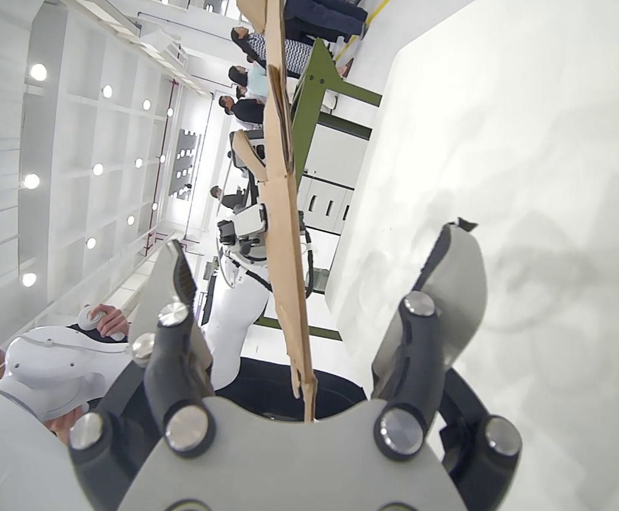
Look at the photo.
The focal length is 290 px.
Operator: Tell me the depth offset from the spot at (90,32) to the spot at (114,208). Reply in plain English.
Robot: By about 5.1 feet.
Operator: What's the distance to the spot at (31,36) from the camera position? Reply in plain English.
Robot: Around 9.8 feet.
Operator: Does the spot at (21,54) lie beyond 22 feet of the camera? (Y/N)
Robot: N
Operator: Which of the spot at (148,388) and the spot at (95,237) is the camera farther from? Reply in plain English.
Robot: Farther: the spot at (95,237)
Operator: Using depth, how far is the spot at (90,32) from the spot at (148,388)? Reply in plain English.
Robot: About 19.2 feet apart.
Operator: how far away is the spot at (164,177) from the camera in this shot
Reply in plain English.
Robot: It's 19.7 feet away.
